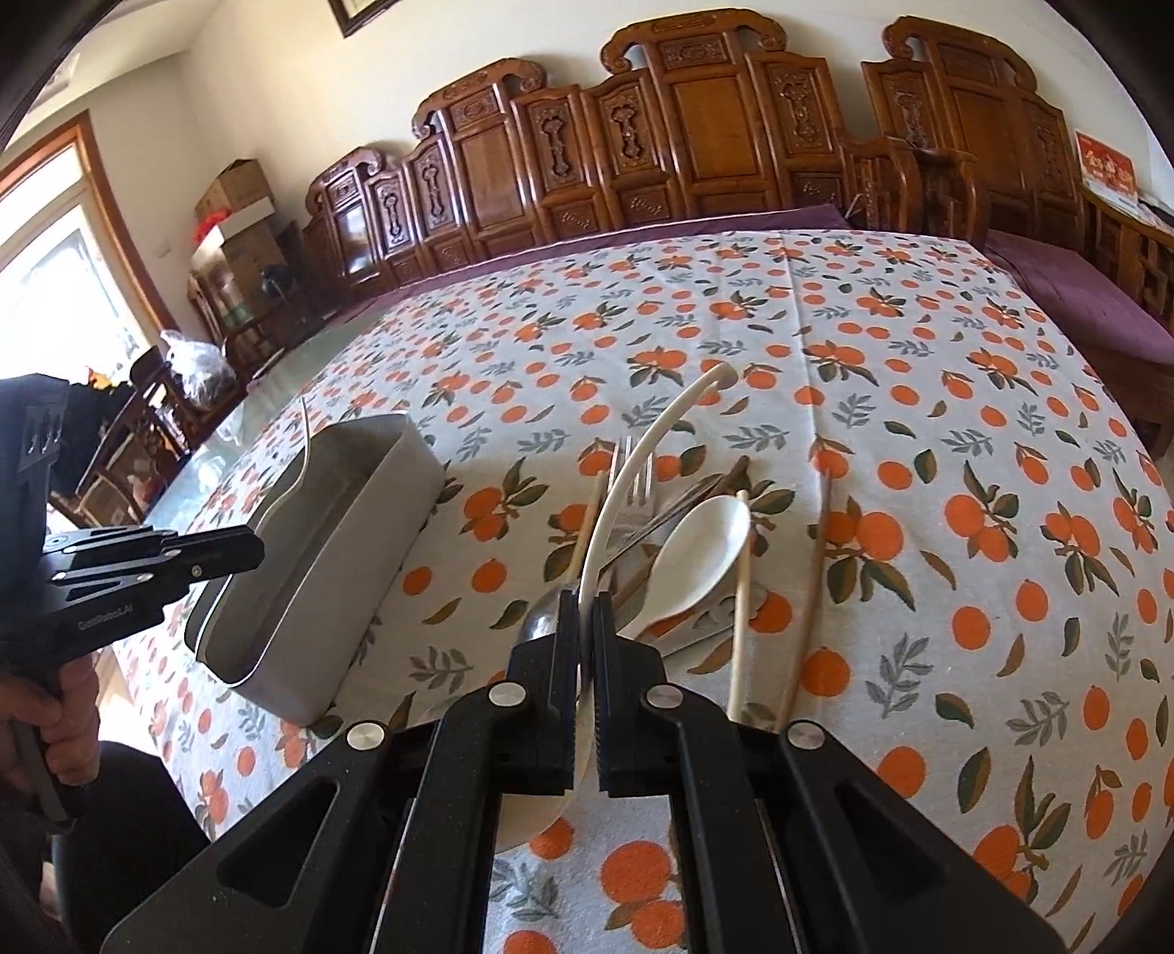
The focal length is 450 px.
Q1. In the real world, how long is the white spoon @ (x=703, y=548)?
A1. about 72mm

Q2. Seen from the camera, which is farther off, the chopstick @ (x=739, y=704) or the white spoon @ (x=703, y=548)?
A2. the white spoon

